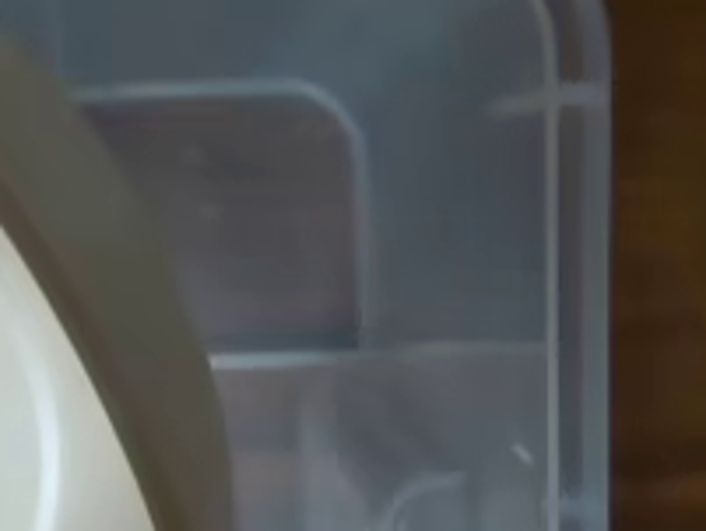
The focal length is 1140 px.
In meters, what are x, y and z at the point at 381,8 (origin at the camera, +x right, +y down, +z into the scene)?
(0.006, -0.063, 0.288)

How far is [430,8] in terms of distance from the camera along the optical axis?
29.0 cm

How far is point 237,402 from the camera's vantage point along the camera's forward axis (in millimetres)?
290

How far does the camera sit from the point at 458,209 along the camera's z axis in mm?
294

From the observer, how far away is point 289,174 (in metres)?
0.29

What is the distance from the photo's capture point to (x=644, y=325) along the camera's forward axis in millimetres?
301

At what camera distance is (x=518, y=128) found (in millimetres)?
294

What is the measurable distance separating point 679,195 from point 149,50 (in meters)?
0.14

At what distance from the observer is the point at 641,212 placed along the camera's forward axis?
11.78 inches

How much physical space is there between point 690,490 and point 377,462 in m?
0.08

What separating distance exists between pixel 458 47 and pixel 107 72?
0.09 meters

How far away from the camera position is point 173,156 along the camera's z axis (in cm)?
28.5

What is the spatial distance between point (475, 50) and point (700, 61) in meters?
0.06

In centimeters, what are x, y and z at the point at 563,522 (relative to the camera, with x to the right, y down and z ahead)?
(5.4, 6.7, 30.3)

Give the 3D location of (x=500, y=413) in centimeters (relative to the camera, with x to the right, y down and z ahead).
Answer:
(3.7, 3.8, 29.9)

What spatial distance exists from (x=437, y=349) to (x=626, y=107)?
0.08 metres

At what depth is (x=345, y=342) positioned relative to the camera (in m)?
0.29
